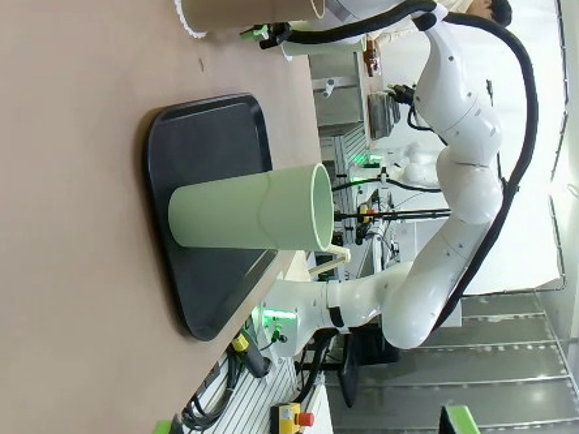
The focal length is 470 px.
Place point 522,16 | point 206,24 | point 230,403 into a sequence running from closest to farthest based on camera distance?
point 206,24
point 230,403
point 522,16

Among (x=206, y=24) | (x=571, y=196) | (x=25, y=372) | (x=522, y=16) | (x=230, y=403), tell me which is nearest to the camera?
(x=25, y=372)

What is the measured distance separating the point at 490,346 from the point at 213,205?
438.5 centimetres

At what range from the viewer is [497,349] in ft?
13.427

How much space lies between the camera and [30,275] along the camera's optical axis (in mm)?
294

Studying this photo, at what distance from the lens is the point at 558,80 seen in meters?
2.898

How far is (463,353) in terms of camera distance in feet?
13.554

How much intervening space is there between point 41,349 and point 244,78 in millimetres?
539

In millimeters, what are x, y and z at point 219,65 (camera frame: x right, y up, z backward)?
(-99, 213, -640)

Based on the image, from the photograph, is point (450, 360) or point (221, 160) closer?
point (221, 160)

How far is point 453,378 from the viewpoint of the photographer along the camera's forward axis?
151.51 inches

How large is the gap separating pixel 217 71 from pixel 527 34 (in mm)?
2996

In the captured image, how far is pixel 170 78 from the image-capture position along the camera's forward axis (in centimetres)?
51.8

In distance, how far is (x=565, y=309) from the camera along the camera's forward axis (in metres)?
3.953

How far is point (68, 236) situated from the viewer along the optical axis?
340 millimetres

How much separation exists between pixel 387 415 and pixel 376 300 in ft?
9.928

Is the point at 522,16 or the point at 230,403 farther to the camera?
the point at 522,16

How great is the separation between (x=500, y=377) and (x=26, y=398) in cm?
425.3

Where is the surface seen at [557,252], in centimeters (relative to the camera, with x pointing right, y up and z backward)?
(211.3, -24.3, -332.5)

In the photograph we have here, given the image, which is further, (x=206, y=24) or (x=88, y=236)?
(x=206, y=24)

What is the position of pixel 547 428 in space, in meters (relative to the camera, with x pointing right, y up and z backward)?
(2.092, -1.687, -3.175)

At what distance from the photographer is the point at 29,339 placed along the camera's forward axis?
28.5 centimetres

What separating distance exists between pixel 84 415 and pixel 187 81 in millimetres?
389
